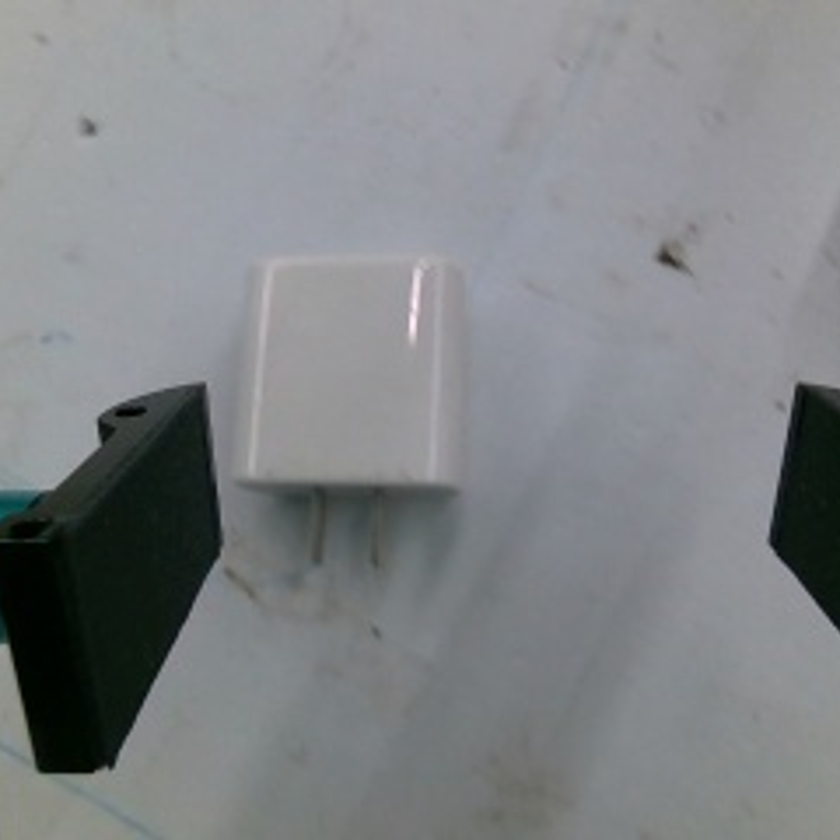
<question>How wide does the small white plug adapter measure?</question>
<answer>1.8 inches</answer>
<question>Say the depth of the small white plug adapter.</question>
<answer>6.2 inches</answer>
